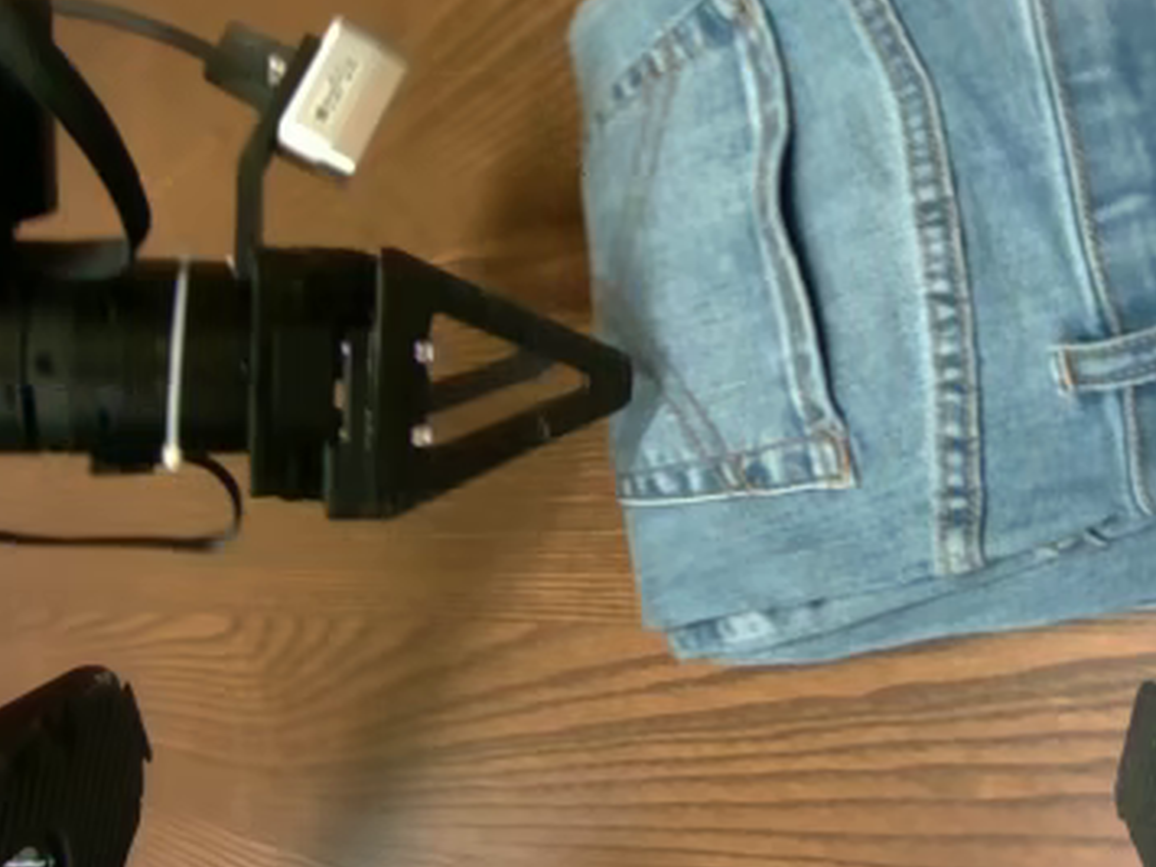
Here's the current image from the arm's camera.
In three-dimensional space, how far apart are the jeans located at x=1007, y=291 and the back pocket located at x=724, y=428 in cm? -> 8.6
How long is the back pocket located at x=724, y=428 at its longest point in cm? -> 14.4
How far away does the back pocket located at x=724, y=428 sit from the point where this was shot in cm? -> 29.9
